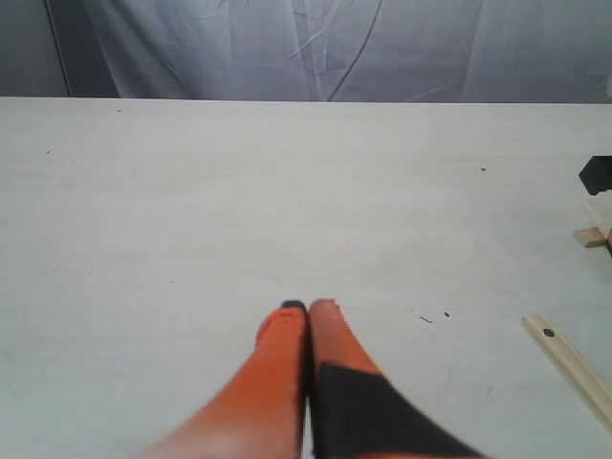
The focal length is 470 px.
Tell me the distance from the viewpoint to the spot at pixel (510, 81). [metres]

0.815

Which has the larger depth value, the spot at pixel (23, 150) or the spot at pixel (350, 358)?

spot at pixel (23, 150)

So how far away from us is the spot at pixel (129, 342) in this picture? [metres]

0.320

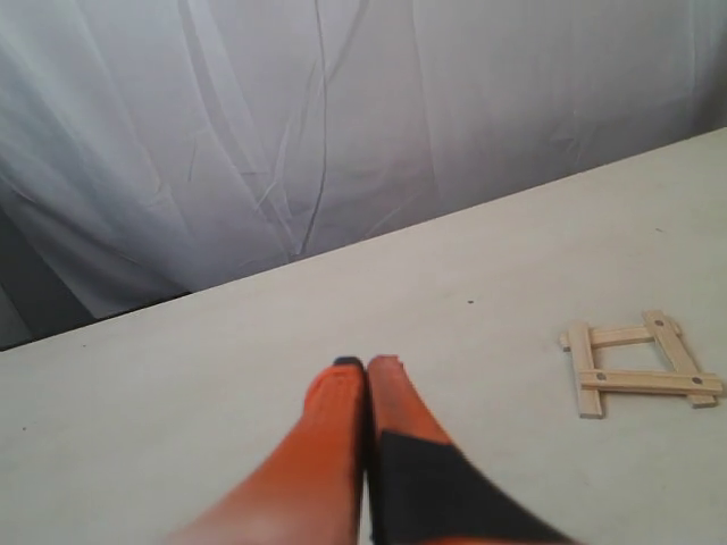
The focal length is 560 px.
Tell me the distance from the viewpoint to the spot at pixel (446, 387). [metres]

0.528

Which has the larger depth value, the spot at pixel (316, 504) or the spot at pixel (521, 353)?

spot at pixel (521, 353)

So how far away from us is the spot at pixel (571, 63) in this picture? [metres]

0.864

